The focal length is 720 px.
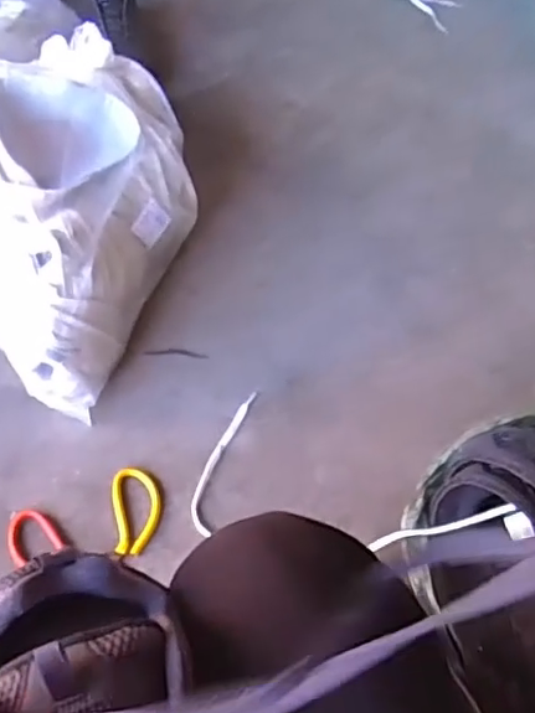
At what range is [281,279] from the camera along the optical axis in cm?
97.6

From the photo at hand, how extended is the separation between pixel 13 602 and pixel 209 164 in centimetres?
86.7

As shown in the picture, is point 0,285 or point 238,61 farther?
point 238,61

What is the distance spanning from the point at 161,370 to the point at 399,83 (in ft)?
2.450

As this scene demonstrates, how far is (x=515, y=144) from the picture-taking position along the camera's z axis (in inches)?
50.21

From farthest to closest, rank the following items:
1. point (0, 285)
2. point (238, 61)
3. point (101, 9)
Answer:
1. point (238, 61)
2. point (101, 9)
3. point (0, 285)

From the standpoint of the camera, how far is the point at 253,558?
0.374m

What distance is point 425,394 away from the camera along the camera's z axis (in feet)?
2.966

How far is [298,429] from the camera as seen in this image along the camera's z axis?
0.891 metres

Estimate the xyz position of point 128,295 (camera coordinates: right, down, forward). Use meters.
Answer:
(-0.174, -0.076, 0.895)

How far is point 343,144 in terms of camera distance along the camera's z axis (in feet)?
3.845

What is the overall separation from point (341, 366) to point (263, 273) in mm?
169

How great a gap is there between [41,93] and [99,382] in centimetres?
35.6

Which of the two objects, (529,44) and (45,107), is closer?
(45,107)

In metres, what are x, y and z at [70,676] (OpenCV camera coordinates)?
(-0.080, 0.131, 0.292)

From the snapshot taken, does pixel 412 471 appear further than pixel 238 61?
No

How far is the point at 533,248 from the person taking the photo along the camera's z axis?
1.143 m

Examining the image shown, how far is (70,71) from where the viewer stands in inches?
37.13

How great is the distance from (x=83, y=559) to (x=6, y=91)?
680 millimetres

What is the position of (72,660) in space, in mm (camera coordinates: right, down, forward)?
(-80, 125, 294)

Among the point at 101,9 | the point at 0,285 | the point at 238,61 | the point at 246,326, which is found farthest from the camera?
the point at 238,61

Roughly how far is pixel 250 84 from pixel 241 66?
55mm

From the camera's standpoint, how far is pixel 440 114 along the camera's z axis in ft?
4.282
